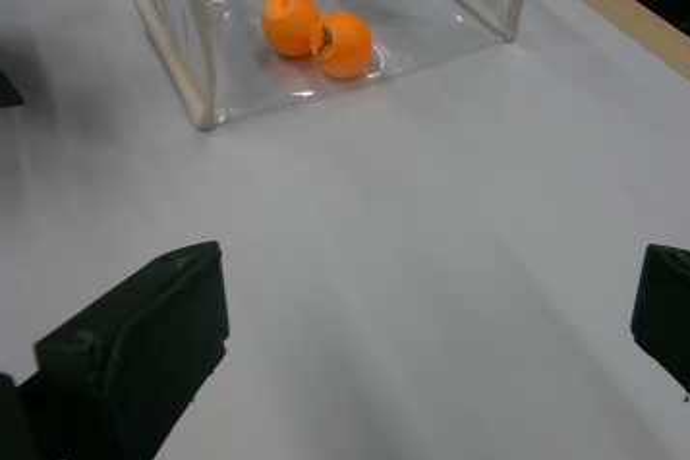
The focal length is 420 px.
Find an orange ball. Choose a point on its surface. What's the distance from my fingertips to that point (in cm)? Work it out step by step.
Where the fingertips would meet: at (426, 263), depth ~ 11.2 cm
Orange ball: at (341, 35), depth ~ 26.0 cm
Forward = object depth - fingertip depth = 26.0 - 11.2 = 14.8 cm
Right of the fingertips ~ -4.1 cm
Down from the fingertips ~ -13.1 cm
Distance = sqrt(forward**2 + right**2 + down**2) = sqrt(14.8**2 + (-4.1)**2 + (-13.1)**2) = 20.2 cm
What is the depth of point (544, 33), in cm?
34.3
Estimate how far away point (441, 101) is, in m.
0.287
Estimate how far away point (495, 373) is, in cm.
19.1
